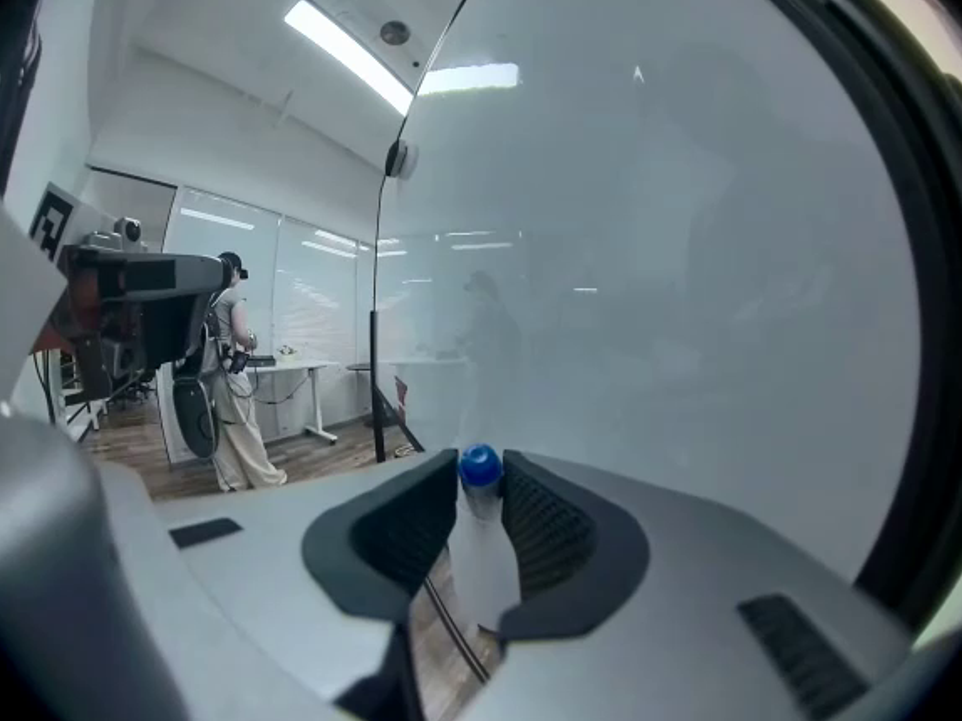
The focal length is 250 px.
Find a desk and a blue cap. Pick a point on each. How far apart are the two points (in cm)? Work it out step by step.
Desk: at (317, 368), depth ≈ 225.9 cm
Blue cap: at (481, 470), depth ≈ 7.8 cm
Difference across the image ≈ 165.4 cm
Depth difference = 225.9 − 7.8 = 218.1 cm
Total distance = √(difference across the image² + depth difference²) = √(165.4² + 218.1²) = 273.7 cm
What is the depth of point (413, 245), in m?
0.478
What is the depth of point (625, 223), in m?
0.110
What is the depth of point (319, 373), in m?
2.561
